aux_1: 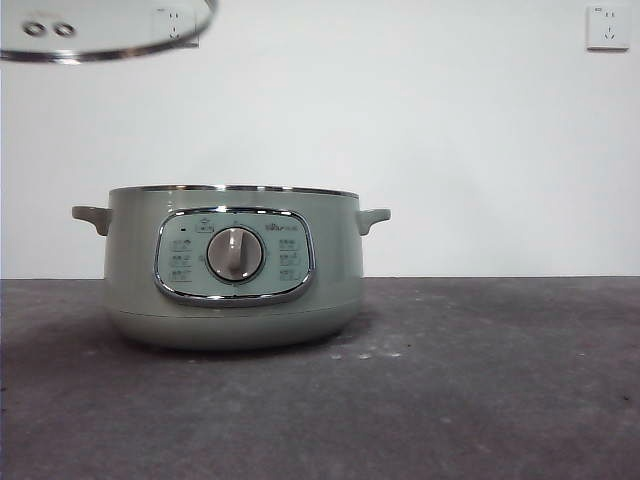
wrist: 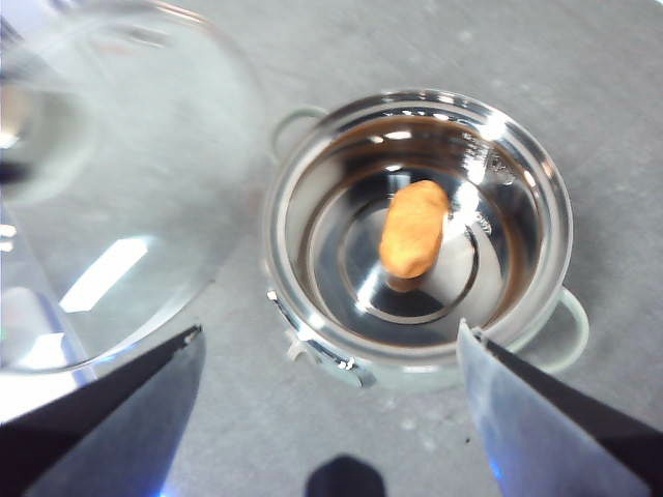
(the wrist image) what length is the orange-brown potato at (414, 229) 9.0 centimetres
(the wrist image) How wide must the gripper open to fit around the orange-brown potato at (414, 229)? 5.2 centimetres
